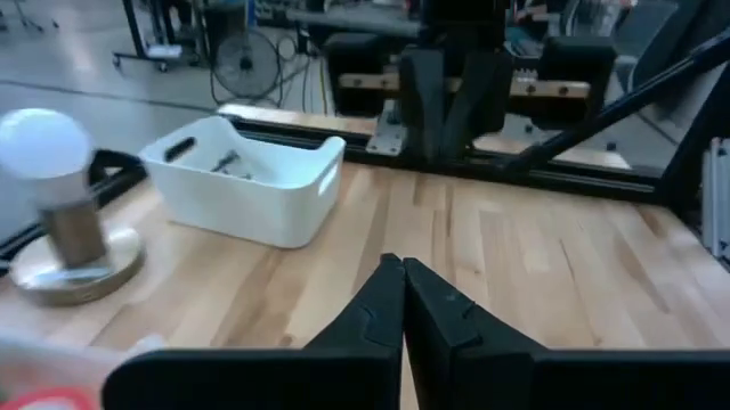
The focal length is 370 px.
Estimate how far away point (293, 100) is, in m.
3.132
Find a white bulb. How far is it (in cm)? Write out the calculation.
Position in the image: (47, 148)
Edge pixels: (46, 109), (46, 206)
Size in the image = 206 − 109 = 97 px
True size ≈ 7.7 cm
Distance from the camera = focal length × true size ÷ size in the image = 370 × 7.7 ÷ 97 = 29.4 cm
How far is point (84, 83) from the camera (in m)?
3.243
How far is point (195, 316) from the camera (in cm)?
31.7
